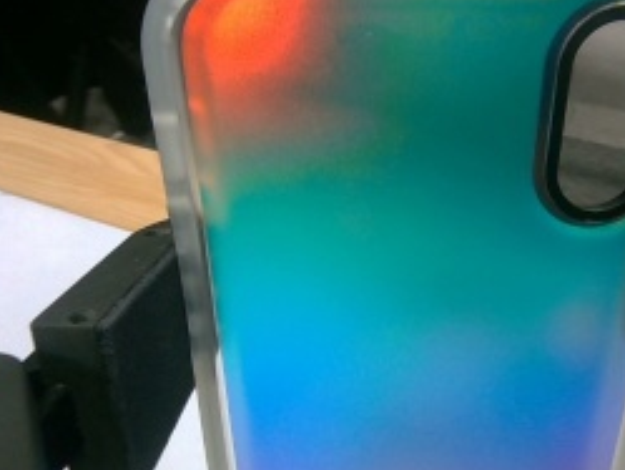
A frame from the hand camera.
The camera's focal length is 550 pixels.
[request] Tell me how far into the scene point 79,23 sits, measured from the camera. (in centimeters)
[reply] About 145.9 cm from the camera.
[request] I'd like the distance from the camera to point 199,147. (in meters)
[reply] I'd estimate 0.085 m.
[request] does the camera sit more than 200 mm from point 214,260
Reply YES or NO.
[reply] NO.
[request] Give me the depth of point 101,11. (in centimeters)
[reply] Estimated at 143.5 cm.
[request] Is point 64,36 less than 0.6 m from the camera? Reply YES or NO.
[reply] NO.
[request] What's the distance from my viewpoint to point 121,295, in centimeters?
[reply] I'd estimate 7.8 cm.
